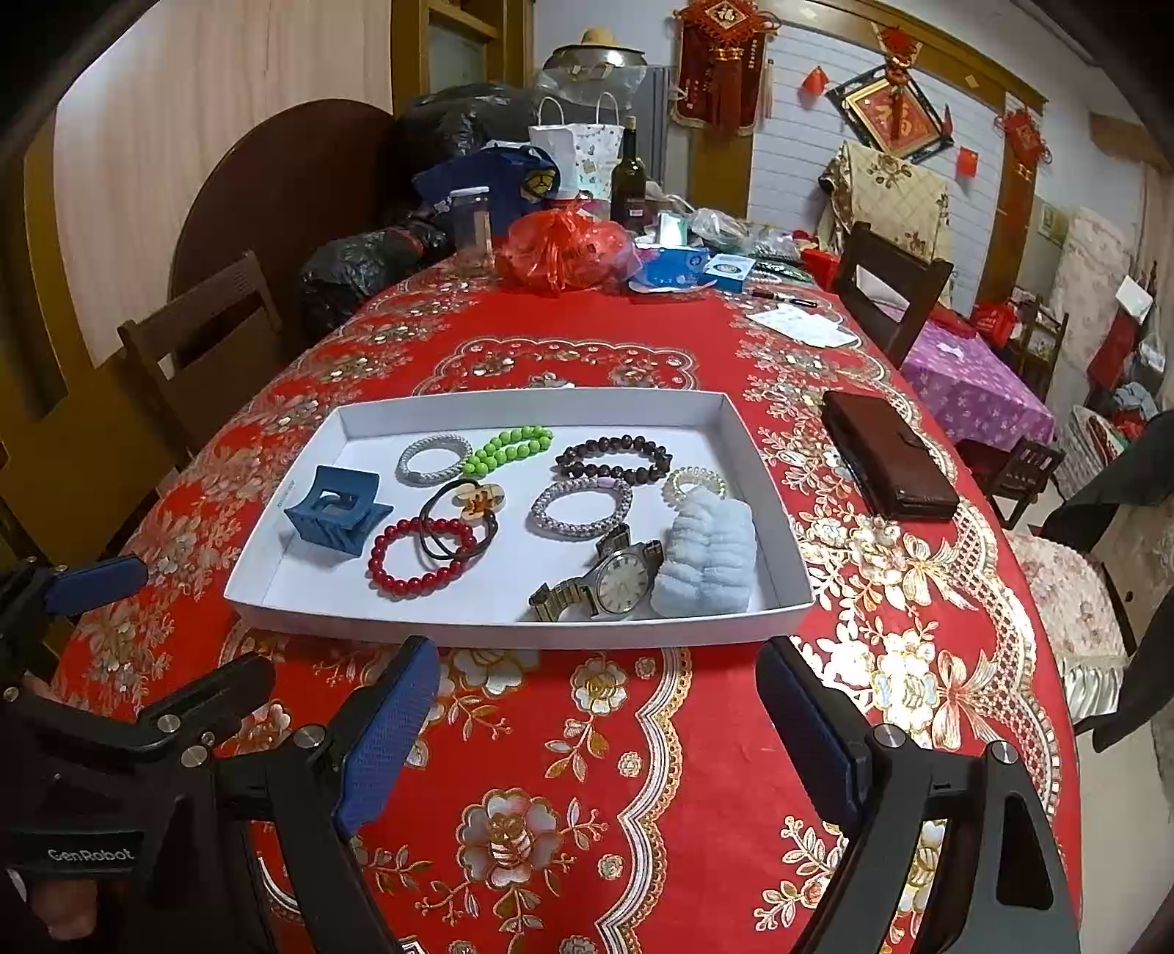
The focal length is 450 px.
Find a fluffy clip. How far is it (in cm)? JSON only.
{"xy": [709, 558], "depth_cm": 22.1}
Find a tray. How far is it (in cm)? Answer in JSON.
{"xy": [514, 632], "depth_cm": 21.2}
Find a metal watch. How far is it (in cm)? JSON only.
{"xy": [613, 580], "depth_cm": 23.1}
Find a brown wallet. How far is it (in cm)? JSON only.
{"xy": [885, 463], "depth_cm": 31.3}
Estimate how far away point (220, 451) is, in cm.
37.1
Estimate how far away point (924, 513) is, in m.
0.290
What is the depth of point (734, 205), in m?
2.077
